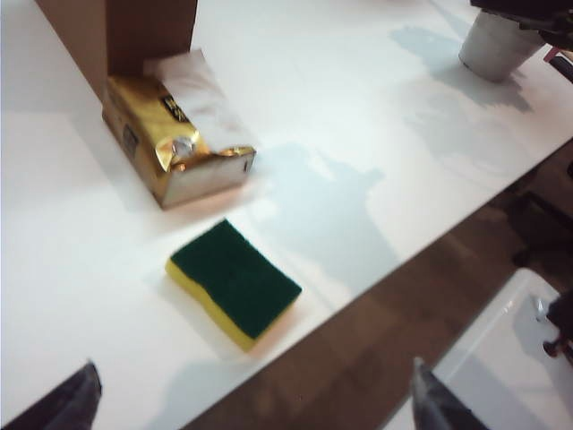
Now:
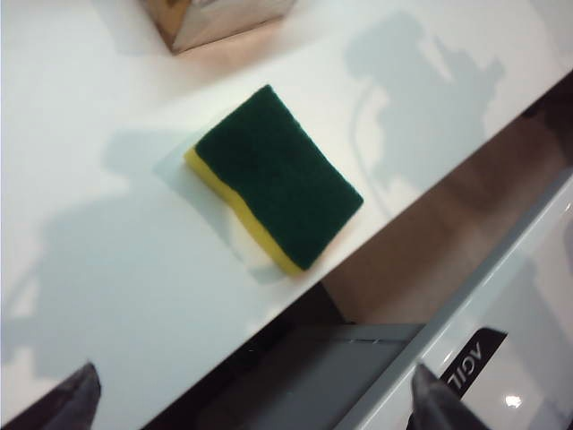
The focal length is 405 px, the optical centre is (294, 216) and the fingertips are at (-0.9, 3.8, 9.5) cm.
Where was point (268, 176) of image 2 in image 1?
[225, 274]
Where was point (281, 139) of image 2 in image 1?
[235, 250]
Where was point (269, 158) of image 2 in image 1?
[225, 262]
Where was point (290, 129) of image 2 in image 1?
[241, 244]
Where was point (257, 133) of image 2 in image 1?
[216, 247]
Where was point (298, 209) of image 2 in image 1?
[248, 294]
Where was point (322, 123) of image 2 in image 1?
[275, 246]
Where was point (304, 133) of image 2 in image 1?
[253, 247]
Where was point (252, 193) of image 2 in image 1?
[212, 285]
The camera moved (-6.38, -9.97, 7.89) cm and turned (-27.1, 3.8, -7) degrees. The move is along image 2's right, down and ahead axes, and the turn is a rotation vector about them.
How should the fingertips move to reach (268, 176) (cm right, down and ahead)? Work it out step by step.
Match in image 1: (225, 274)
Lens distortion: small
Corrected for the turn = (225, 274) rotated by (27.1, -3.8, 7) degrees = (198, 65)
Parallax in y = 65 - 176 = -111 px
Pixels from centre = 65 - 216 = -151 px
Depth = (focal length · move down - pixels from centre · move ahead) / parallax = (405 · (-9.97) - (-151) · 7.89) / (-111) = (-4037.85 - (-1191.39)) / (-111) = -2846.46 / (-111) = 25.6 cm
Right of the camera = (x - centre x) · depth / focal length = (268 - 294) · 25.6 / 405 = -1.6 cm
Down from the camera = (y - centre y) · depth / focal length = (176 - 216) · 25.6 / 405 = -2.5 cm
Offset = (right, down, depth) - fingertips = (-1.6, -2.5, 25.6) - (-0.9, 3.8, 9.5) = (-0.7, -6.3, 16.1) cm
If I closed now, would that point be between the fingertips? no
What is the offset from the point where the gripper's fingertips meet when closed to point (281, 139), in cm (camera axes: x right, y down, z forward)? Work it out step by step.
Match in image 1: (235, 250)
Lens distortion: small
Corrected for the turn = (235, 250) rotated by (27.1, -3.8, 7) degrees = (209, 39)
Parallax in y = 39 - 139 = -100 px
Pixels from centre = 39 - 216 = -177 px
Depth = (focal length · move down - pixels from centre · move ahead) / parallax = (405 · (-9.97) - (-177) · 7.89) / (-100) = (-4037.85 - (-1396.53)) / (-100) = -2641.32 / (-100) = 26.4 cm
Right of the camera = (x - centre x) · depth / focal length = (281 - 294) · 26.4 / 405 = -0.8 cm
Down from the camera = (y - centre y) · depth / focal length = (139 - 216) · 26.4 / 405 = -5.0 cm
Offset = (right, down, depth) - fingertips = (-0.8, -5.0, 26.4) - (-0.9, 3.8, 9.5) = (0.1, -8.8, 16.9) cm
If I closed now, would that point be between the fingertips? no
